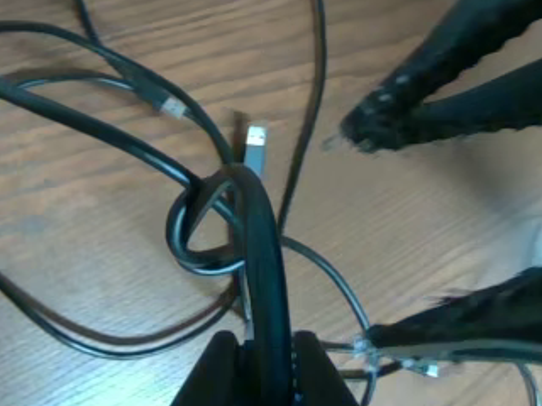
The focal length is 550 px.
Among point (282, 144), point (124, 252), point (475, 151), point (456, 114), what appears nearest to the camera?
point (456, 114)

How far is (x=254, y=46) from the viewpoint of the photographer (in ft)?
1.246

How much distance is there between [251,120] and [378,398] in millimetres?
223

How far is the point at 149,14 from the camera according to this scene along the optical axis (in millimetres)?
346

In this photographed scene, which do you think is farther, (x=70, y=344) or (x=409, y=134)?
(x=70, y=344)

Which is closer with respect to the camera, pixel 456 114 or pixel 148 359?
pixel 456 114

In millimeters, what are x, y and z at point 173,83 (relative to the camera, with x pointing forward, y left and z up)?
(351, 63, 77)

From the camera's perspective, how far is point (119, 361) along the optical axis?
1.076 feet

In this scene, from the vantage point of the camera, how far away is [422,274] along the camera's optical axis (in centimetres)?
44.0

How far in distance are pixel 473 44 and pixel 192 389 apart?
0.099 m

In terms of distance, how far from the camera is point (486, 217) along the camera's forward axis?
478 millimetres

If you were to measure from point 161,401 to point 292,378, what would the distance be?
28.5 centimetres

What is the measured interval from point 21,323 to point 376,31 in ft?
1.072

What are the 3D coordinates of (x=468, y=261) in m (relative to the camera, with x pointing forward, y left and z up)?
(0.464, -0.164, -0.048)

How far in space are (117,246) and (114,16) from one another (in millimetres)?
142

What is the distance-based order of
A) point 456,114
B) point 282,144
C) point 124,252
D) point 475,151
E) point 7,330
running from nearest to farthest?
point 456,114, point 7,330, point 124,252, point 282,144, point 475,151

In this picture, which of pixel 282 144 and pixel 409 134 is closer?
pixel 409 134

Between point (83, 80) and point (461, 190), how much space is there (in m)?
0.313

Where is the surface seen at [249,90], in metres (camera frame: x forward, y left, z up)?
(0.377, 0.015, 0.078)

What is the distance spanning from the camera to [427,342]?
0.122 meters

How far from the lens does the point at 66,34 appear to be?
318mm

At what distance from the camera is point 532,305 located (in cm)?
10.5

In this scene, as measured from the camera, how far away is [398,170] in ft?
1.427
